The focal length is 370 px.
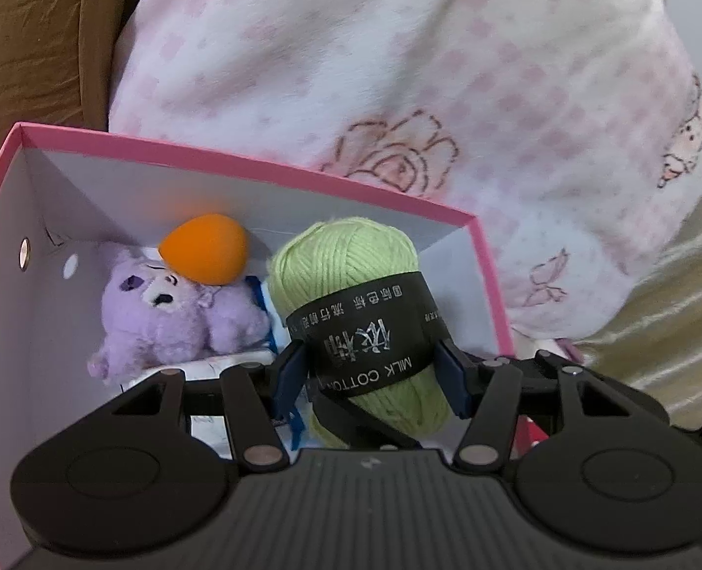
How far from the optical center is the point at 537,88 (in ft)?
0.647

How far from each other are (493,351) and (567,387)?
152 millimetres

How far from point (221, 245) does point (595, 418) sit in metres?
0.180

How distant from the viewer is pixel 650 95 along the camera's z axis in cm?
19.8

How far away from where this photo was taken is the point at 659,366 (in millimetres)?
530

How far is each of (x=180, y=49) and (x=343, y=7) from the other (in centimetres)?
9.0

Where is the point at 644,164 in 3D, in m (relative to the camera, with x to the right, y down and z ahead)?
(0.280, -0.112, 0.254)

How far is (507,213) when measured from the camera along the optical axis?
0.281m

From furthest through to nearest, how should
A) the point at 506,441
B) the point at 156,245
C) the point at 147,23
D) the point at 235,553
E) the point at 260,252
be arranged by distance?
the point at 260,252
the point at 156,245
the point at 147,23
the point at 506,441
the point at 235,553

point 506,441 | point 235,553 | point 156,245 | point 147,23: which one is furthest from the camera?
point 156,245

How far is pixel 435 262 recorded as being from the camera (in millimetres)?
276

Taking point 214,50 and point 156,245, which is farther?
point 156,245

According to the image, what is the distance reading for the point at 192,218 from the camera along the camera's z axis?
187 millimetres

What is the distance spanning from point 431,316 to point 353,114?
4.71 inches

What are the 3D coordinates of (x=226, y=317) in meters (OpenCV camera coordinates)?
(-0.068, 0.018, 0.193)

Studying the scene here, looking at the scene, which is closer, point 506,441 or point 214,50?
point 506,441

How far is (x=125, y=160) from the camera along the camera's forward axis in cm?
13.5

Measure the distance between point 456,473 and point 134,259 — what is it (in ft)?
0.672

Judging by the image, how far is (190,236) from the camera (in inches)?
7.10

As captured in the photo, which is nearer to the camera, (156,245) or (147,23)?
(147,23)

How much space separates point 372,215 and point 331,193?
0.038m

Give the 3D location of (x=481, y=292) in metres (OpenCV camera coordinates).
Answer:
(0.088, 0.005, 0.238)

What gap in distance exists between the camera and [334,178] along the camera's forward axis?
0.180 m
